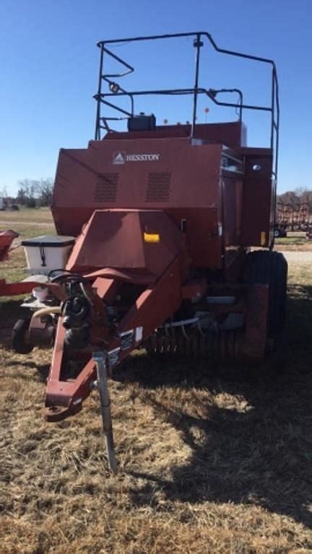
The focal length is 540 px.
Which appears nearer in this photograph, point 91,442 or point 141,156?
point 91,442

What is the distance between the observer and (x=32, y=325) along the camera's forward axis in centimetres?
404

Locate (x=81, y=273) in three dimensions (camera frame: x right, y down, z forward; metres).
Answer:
(-0.54, -0.03, 3.92)

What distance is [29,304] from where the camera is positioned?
4.32 meters

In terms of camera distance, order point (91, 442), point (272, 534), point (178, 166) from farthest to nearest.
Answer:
1. point (178, 166)
2. point (91, 442)
3. point (272, 534)

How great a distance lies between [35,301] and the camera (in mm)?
4391

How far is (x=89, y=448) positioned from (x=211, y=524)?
99cm

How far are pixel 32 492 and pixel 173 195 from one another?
92.6 inches

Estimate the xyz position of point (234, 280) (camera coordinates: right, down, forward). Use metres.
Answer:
(0.77, 0.03, 5.35)

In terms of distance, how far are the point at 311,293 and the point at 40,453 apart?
20.7 feet

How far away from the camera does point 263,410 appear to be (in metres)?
4.03

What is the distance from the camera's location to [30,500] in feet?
9.39

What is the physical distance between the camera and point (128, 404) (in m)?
4.11

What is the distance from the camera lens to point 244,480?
122 inches

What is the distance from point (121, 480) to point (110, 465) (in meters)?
0.11

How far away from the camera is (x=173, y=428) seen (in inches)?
147

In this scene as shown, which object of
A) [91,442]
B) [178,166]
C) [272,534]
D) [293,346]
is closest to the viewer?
[272,534]

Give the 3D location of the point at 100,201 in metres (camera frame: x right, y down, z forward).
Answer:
(-0.45, -0.61, 4.38)

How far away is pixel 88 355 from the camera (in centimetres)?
337

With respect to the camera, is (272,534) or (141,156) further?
(141,156)

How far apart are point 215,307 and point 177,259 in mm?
723

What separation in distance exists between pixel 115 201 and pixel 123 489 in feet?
7.35

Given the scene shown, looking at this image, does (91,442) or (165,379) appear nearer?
(91,442)
